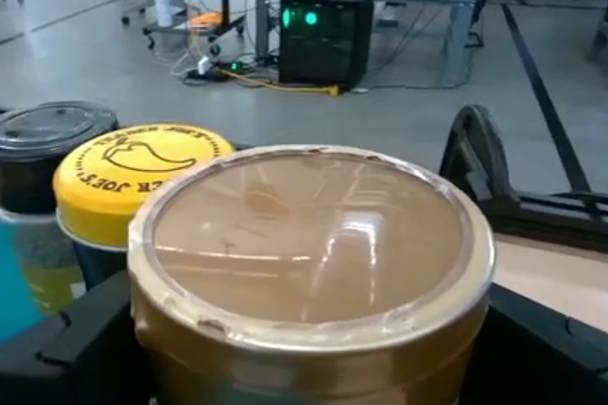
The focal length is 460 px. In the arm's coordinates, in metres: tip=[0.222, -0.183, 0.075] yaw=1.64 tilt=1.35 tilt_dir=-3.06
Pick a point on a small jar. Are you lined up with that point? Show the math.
Small jar: at (23, 143)
Where the gripper would land if it went straight down: (300, 277)
Offset right in the image ≈ -0.080 m
Offset up in the image ≈ 0.044 m
Image right, in the arm's axes = (cos(yaw), sin(yaw)) = (cos(1.64), sin(1.64)) = (-0.069, 0.998)
Image up, in the arm's axes = (-sin(yaw), cos(yaw)) = (-0.998, -0.069)
Move = offset right × image right + offset up × image up = -0.080 × (-0.069, 0.998) + 0.044 × (-0.998, -0.069) = (-0.038, -0.083) m
Target = tip + move = (0.222, -0.183) + (-0.038, -0.083) = (0.184, -0.266) m
Distance to move = √((-0.038)² + (-0.083)²) = 0.091 m
Lined up (within 0.02 m)? 0.091 ≥ 0.02, so no
